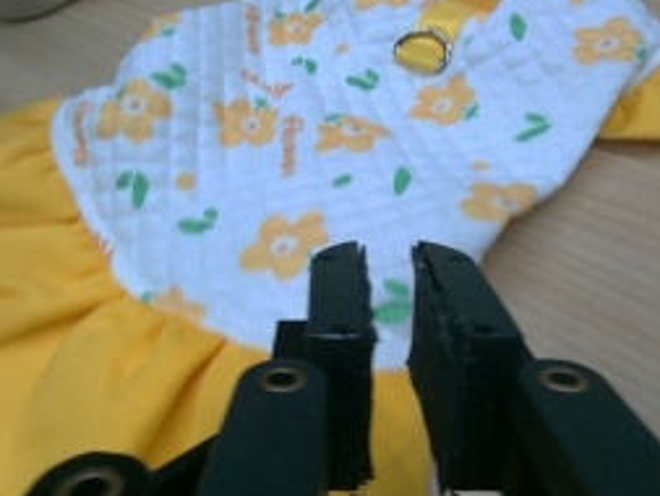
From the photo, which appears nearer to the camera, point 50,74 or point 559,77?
point 559,77

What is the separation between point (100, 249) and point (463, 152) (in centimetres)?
13.8

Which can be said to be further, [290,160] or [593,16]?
[593,16]

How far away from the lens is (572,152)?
20.5 cm

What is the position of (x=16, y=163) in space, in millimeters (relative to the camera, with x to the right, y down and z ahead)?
(-129, -35, 235)

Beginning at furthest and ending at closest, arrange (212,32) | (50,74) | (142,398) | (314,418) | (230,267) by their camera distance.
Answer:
(50,74) > (212,32) > (230,267) > (142,398) > (314,418)

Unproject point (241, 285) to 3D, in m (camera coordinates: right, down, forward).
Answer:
(-0.028, 0.012, 0.179)

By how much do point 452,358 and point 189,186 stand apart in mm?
159

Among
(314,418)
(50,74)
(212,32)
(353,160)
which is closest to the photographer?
(314,418)

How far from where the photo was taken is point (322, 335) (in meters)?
0.08

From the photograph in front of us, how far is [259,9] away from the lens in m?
0.28

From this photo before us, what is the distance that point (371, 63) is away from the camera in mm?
251

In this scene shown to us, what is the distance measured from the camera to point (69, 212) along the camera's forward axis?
0.22m

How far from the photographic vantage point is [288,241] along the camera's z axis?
186 millimetres

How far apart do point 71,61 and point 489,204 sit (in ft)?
0.80

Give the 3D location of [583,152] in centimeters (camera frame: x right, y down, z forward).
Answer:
(9.3, -3.5, 20.6)

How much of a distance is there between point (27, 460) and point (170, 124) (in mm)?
135

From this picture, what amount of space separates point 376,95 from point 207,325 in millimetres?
124

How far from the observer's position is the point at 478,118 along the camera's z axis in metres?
0.22

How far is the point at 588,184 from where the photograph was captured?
0.21 metres

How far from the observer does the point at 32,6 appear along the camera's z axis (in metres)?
0.35

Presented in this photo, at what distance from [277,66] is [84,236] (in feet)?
0.36
